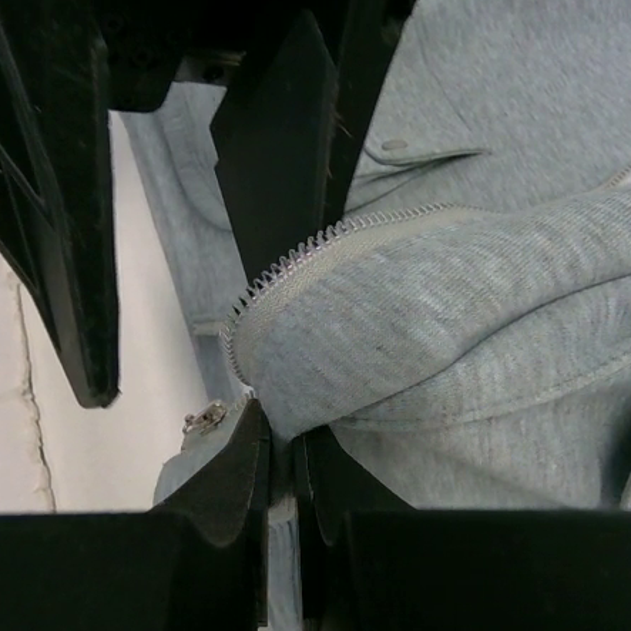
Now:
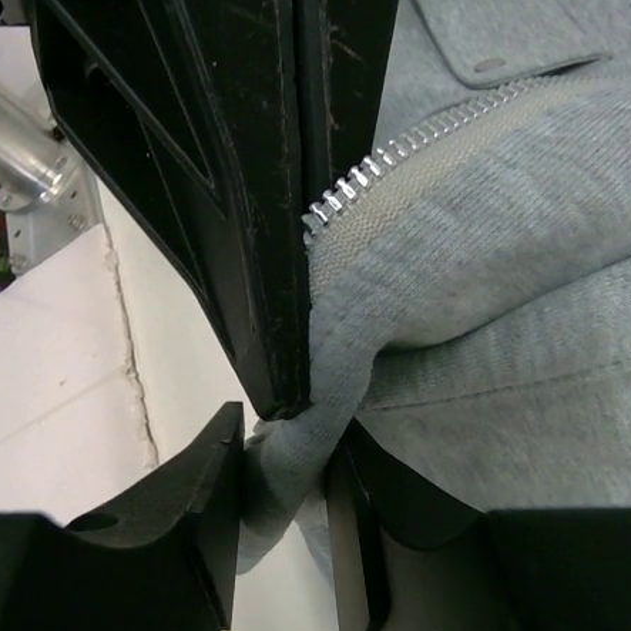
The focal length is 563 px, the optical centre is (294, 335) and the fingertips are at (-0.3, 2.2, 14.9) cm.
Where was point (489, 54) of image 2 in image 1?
[394, 136]
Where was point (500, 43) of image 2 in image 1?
[403, 128]
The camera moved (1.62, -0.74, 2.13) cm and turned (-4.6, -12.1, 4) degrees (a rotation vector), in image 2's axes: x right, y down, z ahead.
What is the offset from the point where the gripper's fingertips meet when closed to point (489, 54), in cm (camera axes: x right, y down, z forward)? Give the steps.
Match in image 1: (394, 136)
Lens distortion: small, but the shift is too small to rely on once the turn is undone
Depth ≈ 30.6 cm
Right of the camera ≈ 10.7 cm
Down from the camera ≈ -15.5 cm
From the fingertips = (right, down, depth) - fingertips = (10.7, -15.5, 30.6) - (-0.3, 2.2, 14.9) = (11.0, -17.7, 15.7) cm
Between the fingers? no
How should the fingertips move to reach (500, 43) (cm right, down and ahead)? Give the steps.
Match in image 1: (403, 128)
Lens distortion: small, but the shift is too small to rely on once the turn is undone
Depth ≈ 30.7 cm
Right of the camera ≈ 11.4 cm
Down from the camera ≈ -16.2 cm
From the fingertips = (right, down, depth) - fingertips = (11.4, -16.2, 30.7) - (-0.3, 2.2, 14.9) = (11.7, -18.4, 15.8) cm
Between the fingers? no
